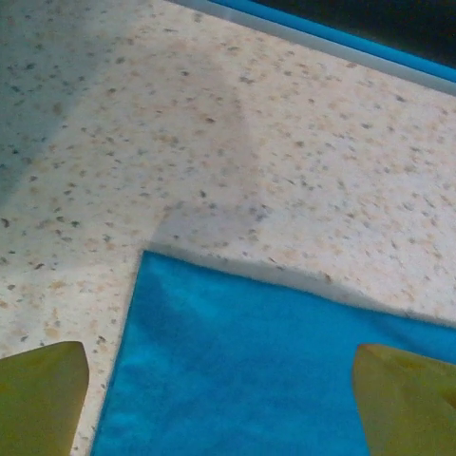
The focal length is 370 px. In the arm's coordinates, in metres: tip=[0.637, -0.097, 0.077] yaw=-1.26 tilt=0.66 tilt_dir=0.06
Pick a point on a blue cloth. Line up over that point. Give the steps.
Blue cloth: pixel (235, 365)
Where the gripper would land: (191, 335)
Offset right in the picture ~ 0.018 m
Offset up in the picture ~ -0.011 m
Picture right, in the arm's axes = (cos(yaw), sin(yaw)) = (cos(-1.26), sin(-1.26)) = (0.306, -0.952)
Picture up, in the arm's axes = (-sin(yaw), cos(yaw)) = (0.952, 0.306)
Move = offset right * picture right + offset up * picture up = 0.018 * (0.306, -0.952) + (-0.011) * (0.952, 0.306) = (-0.005, -0.021) m
Target = tip + move = (0.637, -0.097) + (-0.005, -0.021) = (0.632, -0.118) m
Distance to move = sqrt((-0.005)**2 + (-0.021)**2) = 0.022 m
Lined up before moving (within 0.02 m)? 0.022 >= 0.02, so no
